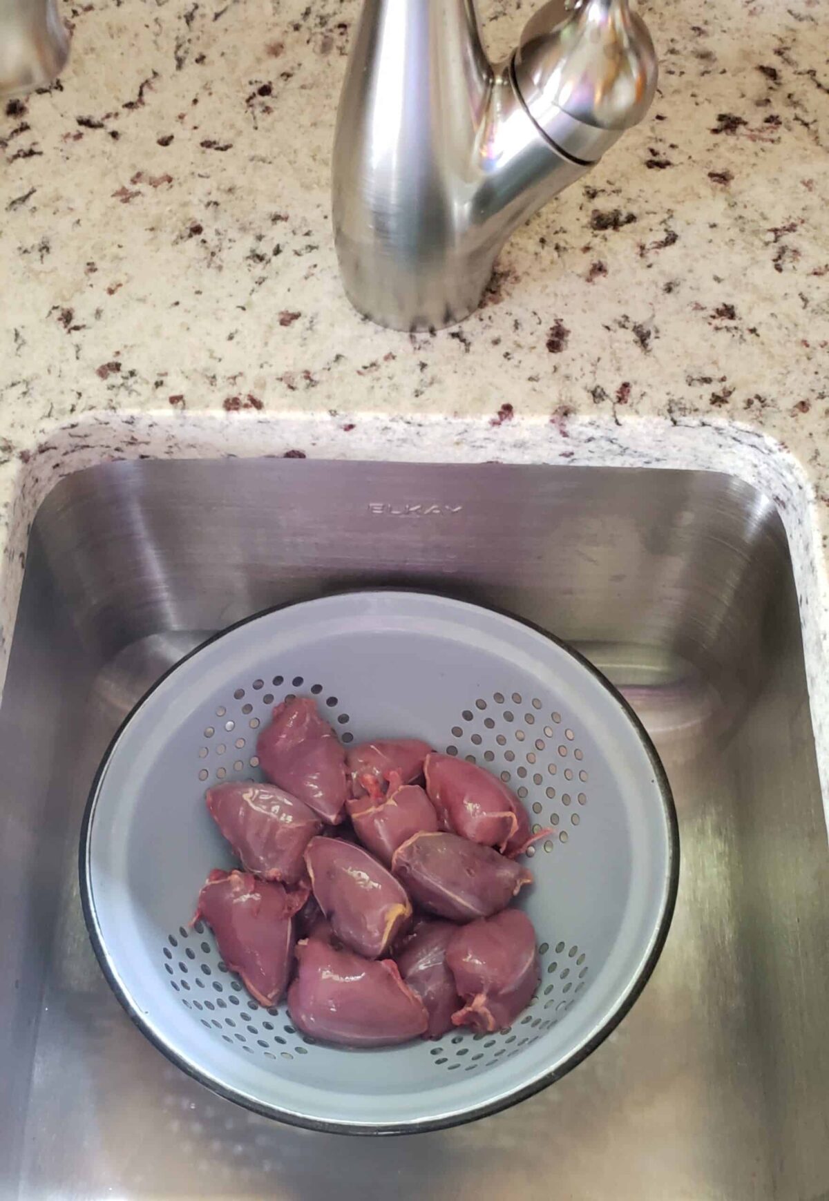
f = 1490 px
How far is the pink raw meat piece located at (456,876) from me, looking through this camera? 27.0 in
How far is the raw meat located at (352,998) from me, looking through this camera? 25.8 in
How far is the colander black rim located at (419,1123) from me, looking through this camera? 24.0 in
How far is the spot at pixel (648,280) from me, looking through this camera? 26.3 in
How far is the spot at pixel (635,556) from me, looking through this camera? 28.6 in
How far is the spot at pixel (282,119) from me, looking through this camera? 27.6 in
